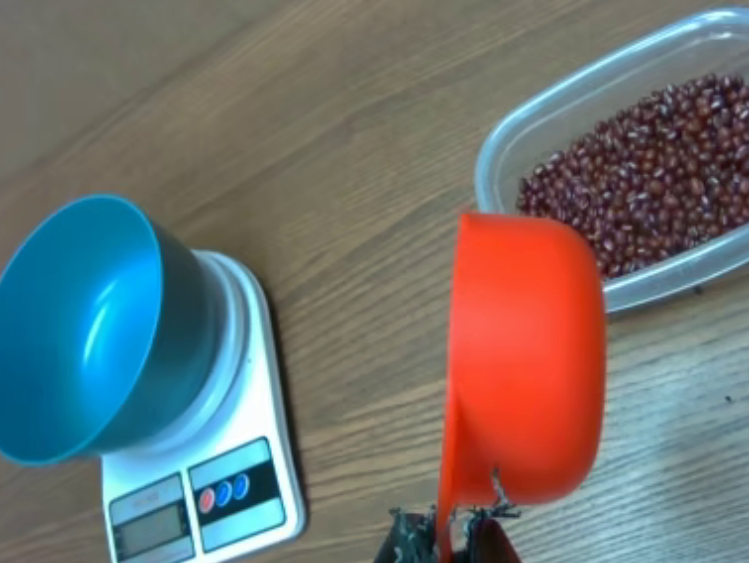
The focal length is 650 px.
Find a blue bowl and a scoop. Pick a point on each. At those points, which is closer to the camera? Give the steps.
Blue bowl: at (98, 337), depth ≈ 45.3 cm
Scoop: at (512, 349), depth ≈ 9.5 cm
Compare the depths: 9.5 < 45.3
Closer to the camera: scoop
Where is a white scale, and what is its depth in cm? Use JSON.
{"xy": [203, 496], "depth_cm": 40.9}
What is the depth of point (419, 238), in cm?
41.9
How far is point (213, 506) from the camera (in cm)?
40.5
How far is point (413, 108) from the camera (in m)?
0.454
